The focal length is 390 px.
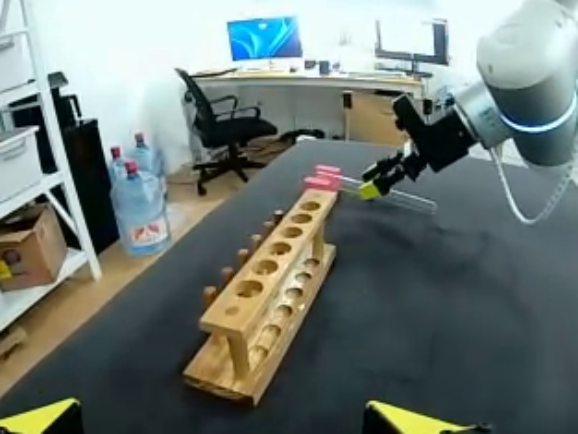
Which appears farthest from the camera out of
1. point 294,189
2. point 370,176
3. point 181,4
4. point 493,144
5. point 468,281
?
point 181,4

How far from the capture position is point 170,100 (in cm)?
280.5

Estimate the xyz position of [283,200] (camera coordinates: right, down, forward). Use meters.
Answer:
(-0.009, -0.027, 0.644)

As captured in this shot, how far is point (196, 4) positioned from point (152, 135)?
119.9 cm

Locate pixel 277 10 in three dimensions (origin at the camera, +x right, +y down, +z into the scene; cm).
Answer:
(-2.6, -171.6, 290.7)

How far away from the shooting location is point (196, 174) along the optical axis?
9.492 ft

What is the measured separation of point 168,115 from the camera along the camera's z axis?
9.249ft

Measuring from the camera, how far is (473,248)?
499mm

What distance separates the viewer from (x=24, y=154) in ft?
4.13

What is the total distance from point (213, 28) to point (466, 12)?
205.7 centimetres

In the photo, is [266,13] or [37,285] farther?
[266,13]

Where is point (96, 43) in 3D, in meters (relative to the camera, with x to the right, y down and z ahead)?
(-1.146, -1.142, 2.071)

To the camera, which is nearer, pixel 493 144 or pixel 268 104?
pixel 493 144

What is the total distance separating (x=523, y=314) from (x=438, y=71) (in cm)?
276.0

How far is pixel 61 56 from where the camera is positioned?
186.1cm

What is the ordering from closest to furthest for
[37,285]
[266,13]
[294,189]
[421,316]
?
[421,316] < [294,189] < [37,285] < [266,13]

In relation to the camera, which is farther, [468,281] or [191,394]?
[468,281]

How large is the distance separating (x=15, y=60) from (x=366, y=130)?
5.495ft

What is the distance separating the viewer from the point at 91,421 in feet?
0.85

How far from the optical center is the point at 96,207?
188.3 centimetres

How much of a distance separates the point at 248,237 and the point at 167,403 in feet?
0.93

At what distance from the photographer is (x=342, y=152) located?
0.88 metres

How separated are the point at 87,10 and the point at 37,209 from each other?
1.37m
